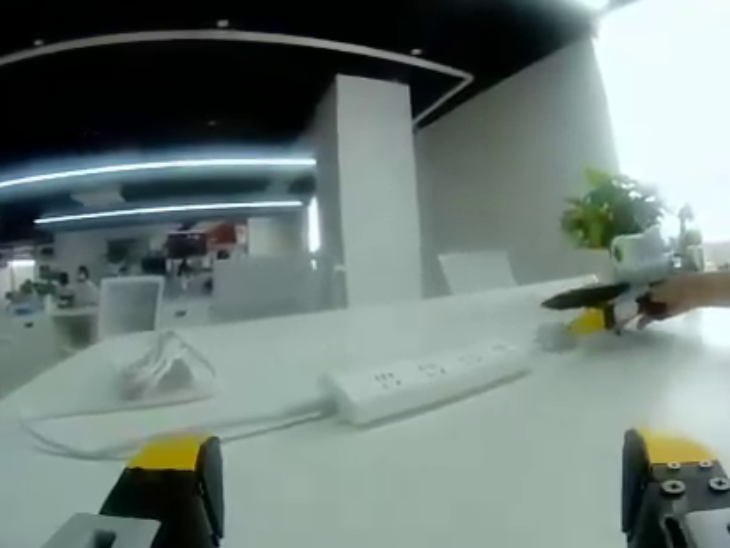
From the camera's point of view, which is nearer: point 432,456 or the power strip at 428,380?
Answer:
point 432,456
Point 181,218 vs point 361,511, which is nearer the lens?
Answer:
point 361,511
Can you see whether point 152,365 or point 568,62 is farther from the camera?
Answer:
point 568,62
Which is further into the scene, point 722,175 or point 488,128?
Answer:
point 488,128
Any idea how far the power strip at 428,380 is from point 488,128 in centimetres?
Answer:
328.6 cm
